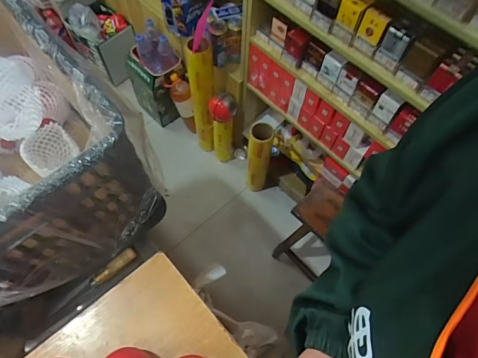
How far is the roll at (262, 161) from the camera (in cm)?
144.8
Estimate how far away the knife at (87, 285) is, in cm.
67.6
